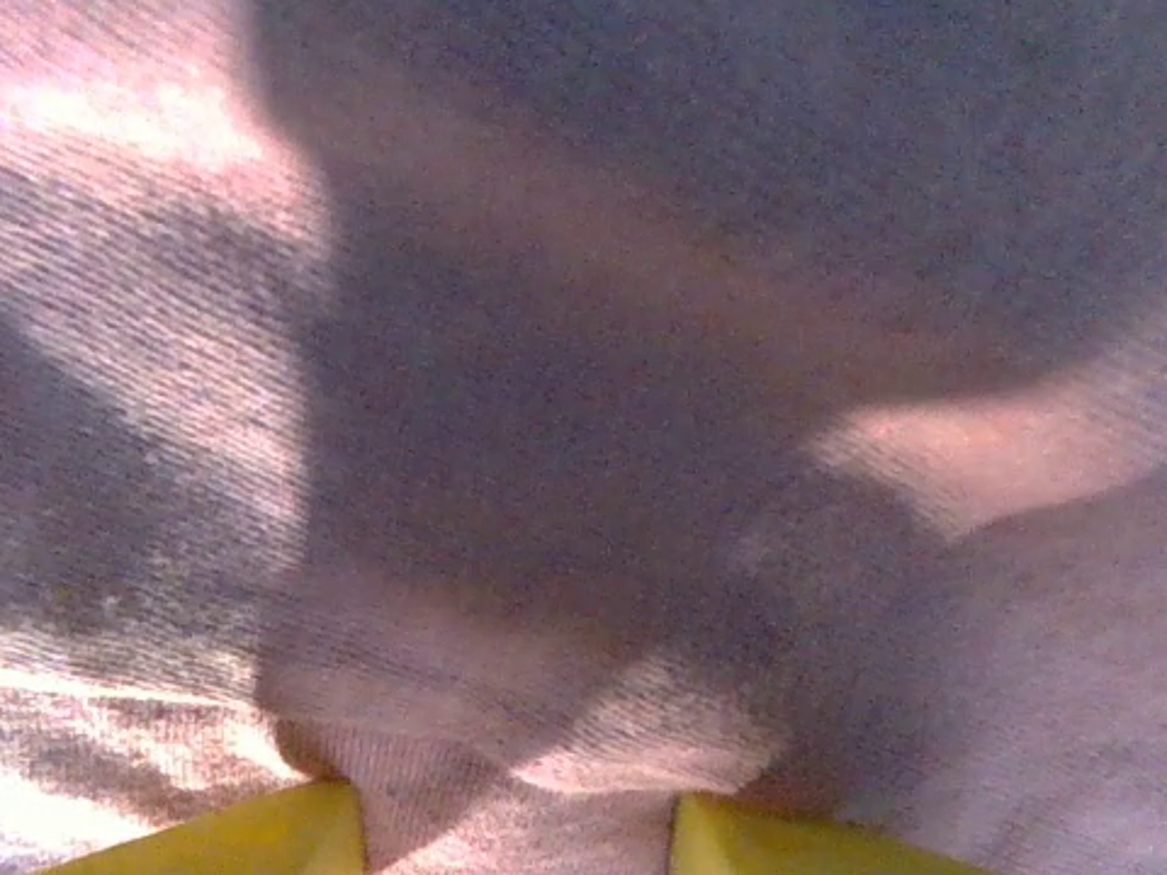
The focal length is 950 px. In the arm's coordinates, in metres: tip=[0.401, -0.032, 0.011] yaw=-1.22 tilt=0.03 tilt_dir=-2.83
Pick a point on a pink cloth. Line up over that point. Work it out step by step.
Pink cloth: at (533, 706)
Spot straight below the gripper: (518, 832)
Offset right in the picture ≈ 0.001 m
Offset up in the picture ≈ 0.018 m
Picture right, in the arm's axes = (cos(yaw), sin(yaw)) = (cos(-1.22), sin(-1.22)) = (0.344, -0.939)
Picture up, in the arm's axes = (-sin(yaw), cos(yaw)) = (0.939, 0.344)
Move = offset right × picture right + offset up × picture up = 0.001 × (0.344, -0.939) + 0.018 × (0.939, 0.344) = (0.017, 0.005) m
Goal = tip + move = (0.401, -0.032) + (0.017, 0.005) = (0.418, -0.027) m
Length of the move = √(0.017² + 0.005²) = 0.018 m
Lined up already (within 0.02 m)? 0.018 < 0.02, so yes
